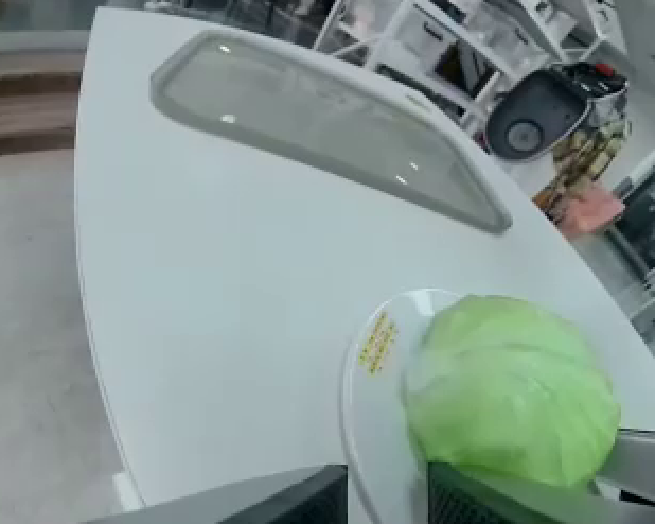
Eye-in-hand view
<question>Relative to the camera, is the surface at x=376, y=230 nearer than the surface at x=380, y=158? Return JSON.</question>
<answer>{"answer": true}</answer>
<question>Let me know whether the surface at x=550, y=264 is farther from the camera than 140 mm. Return JSON.</question>
<answer>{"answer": true}</answer>
<question>What's the distance to the surface at x=478, y=175 from the camera position? I need it in millimetres. No need to be exact. Return JSON.</question>
<answer>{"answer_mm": 387}</answer>
<question>Depth to the surface at x=346, y=160, please. I need it in millimetres. No need to be exact. Return JSON.</question>
<answer>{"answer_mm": 256}</answer>
<question>Please identify which of the surface at x=541, y=45 and the surface at x=100, y=378 is nearest the camera. Return JSON.</question>
<answer>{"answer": "surface at x=100, y=378"}</answer>
<question>Checking: how far is the surface at x=380, y=158 from the surface at x=100, y=378? I need it in millimetres. No need to be exact. Return JSON.</question>
<answer>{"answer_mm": 267}</answer>
